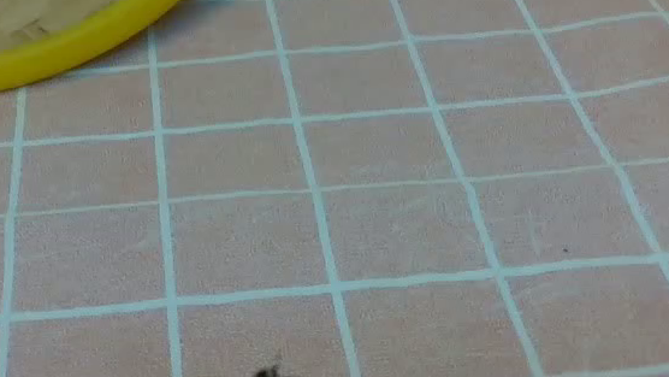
[request] If I'm looking through this camera, how far away is pixel (629, 341)? No need to be exact.
[reply] 0.30 m
[request] Identify the one closer to the camera: pixel (87, 229) or pixel (475, 77).
[reply] pixel (87, 229)
[request] Depth reading at pixel (276, 337)? No need to be exact.
[reply] 0.30 m
